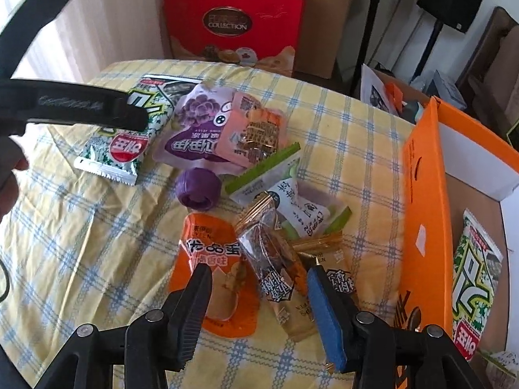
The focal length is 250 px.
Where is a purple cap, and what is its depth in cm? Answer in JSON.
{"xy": [199, 189], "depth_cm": 15.8}
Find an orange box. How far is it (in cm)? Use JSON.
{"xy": [420, 201], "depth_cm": 14.9}
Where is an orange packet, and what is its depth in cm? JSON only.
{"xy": [209, 256], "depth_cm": 14.9}
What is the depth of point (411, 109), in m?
0.49
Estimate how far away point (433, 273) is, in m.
0.10
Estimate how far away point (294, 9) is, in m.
0.37
